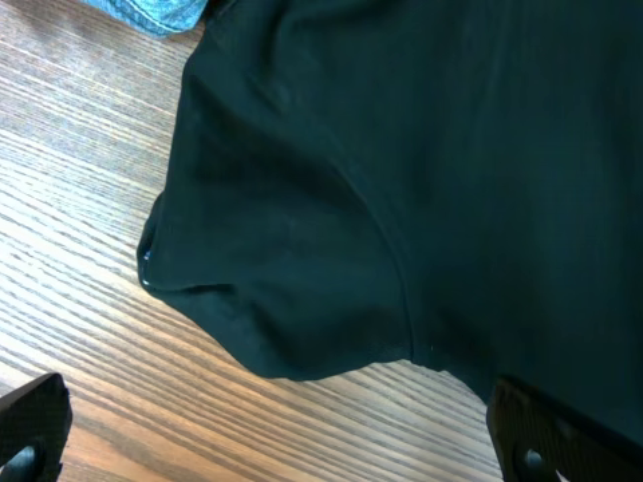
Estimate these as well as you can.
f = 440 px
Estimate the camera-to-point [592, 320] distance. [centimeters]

23.2 cm.

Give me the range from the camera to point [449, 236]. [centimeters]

21.3 cm.

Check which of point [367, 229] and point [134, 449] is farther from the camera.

Point [134, 449].

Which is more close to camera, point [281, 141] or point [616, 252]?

Point [281, 141].

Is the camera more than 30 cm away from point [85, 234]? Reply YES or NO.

NO.

